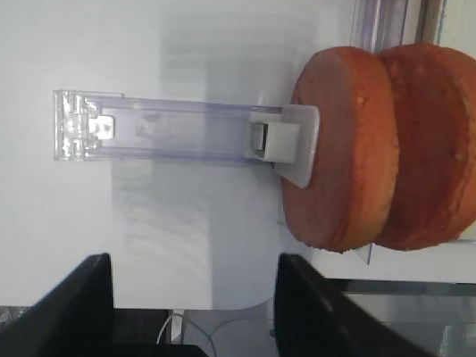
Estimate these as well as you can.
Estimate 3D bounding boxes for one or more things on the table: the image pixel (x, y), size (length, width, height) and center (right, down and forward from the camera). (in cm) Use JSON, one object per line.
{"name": "clear plastic slider", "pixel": [88, 126], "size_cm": [12.7, 3.7, 5.7], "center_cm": [-3.4, -2.2, 22.0]}

